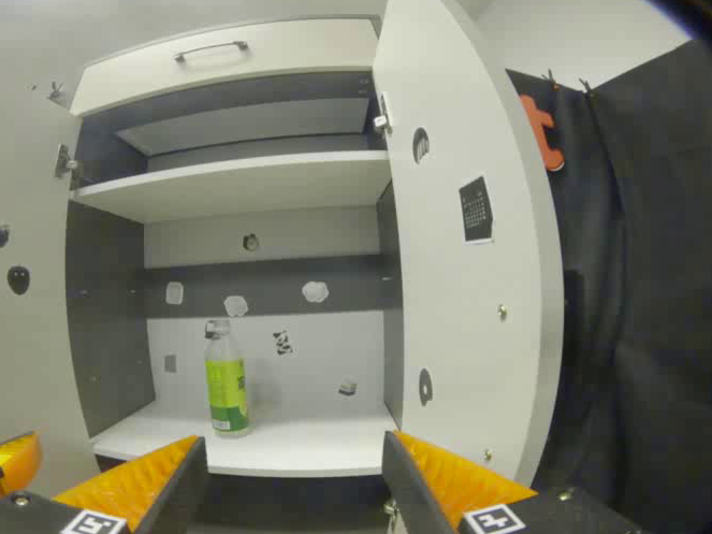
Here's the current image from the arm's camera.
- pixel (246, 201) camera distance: 22.5 inches.
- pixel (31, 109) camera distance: 10.0 inches.
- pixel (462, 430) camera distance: 8.6 inches.
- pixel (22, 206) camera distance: 10.5 inches.
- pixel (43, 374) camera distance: 11.2 inches.
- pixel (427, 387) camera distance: 12.1 inches.
